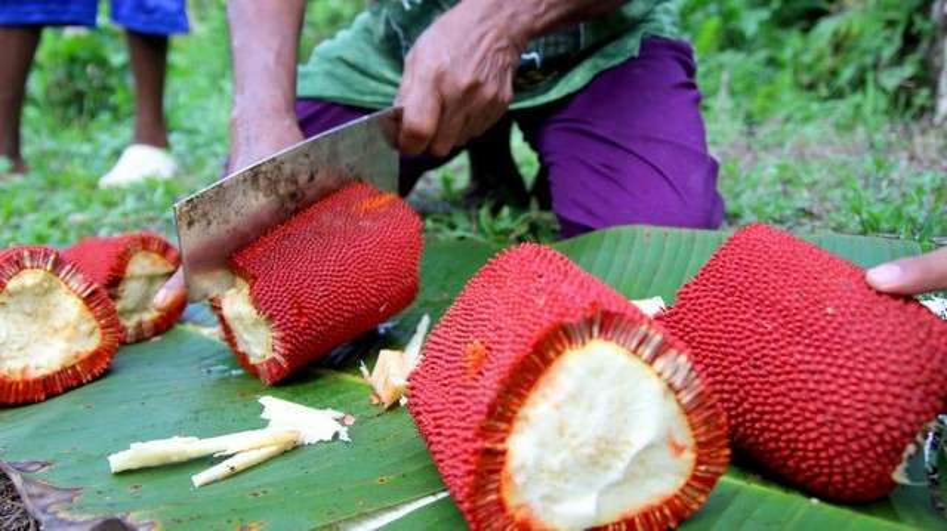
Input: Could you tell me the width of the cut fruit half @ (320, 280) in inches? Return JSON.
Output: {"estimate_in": 4.3}
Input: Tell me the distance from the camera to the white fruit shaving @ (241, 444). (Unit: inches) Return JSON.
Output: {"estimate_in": 41.8}
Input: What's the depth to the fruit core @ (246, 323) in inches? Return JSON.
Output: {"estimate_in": 47.1}
